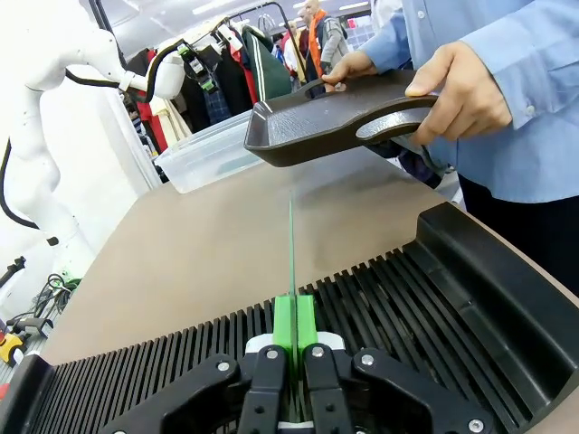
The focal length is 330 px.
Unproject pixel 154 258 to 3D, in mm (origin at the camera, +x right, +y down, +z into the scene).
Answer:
(-217, 56, 490)

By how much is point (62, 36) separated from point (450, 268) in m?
0.983

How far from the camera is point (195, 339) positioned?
255mm

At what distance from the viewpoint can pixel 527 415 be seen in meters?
0.111

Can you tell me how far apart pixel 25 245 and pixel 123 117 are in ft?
4.002

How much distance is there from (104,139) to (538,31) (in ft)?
6.677

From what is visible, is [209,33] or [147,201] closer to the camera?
[209,33]

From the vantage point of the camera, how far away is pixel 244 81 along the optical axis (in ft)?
5.646

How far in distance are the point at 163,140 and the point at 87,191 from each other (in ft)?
1.946

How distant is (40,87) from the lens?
0.651m

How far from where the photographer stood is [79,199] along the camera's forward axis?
180.2cm

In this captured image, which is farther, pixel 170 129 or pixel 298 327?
pixel 170 129

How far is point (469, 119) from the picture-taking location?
247 mm

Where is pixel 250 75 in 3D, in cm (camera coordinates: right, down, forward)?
(-22.5, -82.9, 170.2)

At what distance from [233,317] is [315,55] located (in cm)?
328.2

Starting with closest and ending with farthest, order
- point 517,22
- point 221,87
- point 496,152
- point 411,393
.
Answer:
point 411,393 < point 517,22 < point 496,152 < point 221,87

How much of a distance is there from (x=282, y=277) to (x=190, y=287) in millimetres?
121

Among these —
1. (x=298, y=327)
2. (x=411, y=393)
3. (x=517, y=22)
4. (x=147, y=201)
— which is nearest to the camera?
(x=411, y=393)

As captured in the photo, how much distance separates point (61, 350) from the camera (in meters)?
0.337

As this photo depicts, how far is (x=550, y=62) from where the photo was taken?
0.196m

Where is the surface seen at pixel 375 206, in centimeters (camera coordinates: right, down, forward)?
(10.2, -2.0, 38.1)

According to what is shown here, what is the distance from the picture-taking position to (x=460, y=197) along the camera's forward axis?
1.903 meters

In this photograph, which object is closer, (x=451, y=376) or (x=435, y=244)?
(x=451, y=376)
